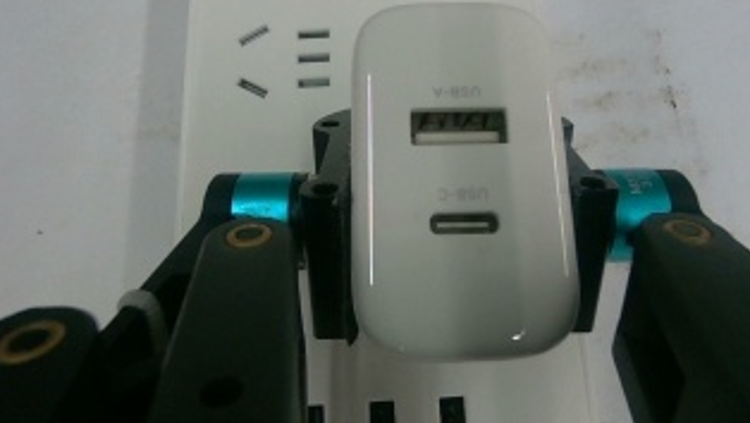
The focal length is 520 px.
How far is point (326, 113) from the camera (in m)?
0.119
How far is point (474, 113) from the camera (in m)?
0.081
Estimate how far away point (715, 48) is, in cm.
15.8
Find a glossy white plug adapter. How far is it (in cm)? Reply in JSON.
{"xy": [464, 276], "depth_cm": 7.4}
